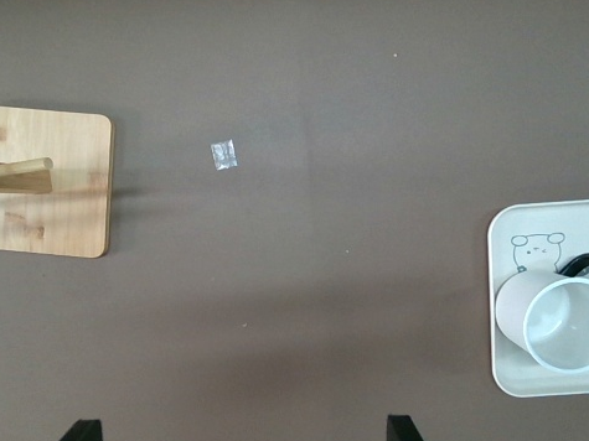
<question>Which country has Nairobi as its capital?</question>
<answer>Kenya</answer>
<question>Tell me the distance from the viewpoint to the surface at column 6, row 166. Give it in cm. Round it. Answer in a sentence.</question>
<answer>It's roughly 39 cm from the lens.</answer>
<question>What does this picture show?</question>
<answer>A brown surface seen from above holds a wooden stand at the left, a small shiny scrap, and a white tray with a white mug at the right.</answer>
<question>If I'm looking through this camera, how far away is the small scrap at column 223, row 155, in cm? Round it. Tell me briefly.</question>
<answer>Roughly 54 cm from the viewpoint.</answer>
<question>Is the surface at column 4, row 346 nearer than 100 cm to the camera or not? (yes/no)</question>
<answer>Yes</answer>
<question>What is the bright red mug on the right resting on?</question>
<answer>The mug is white, not red, and it rests on a light-coloured tray.</answer>
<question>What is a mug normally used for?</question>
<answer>Drinking hot beverages</answer>
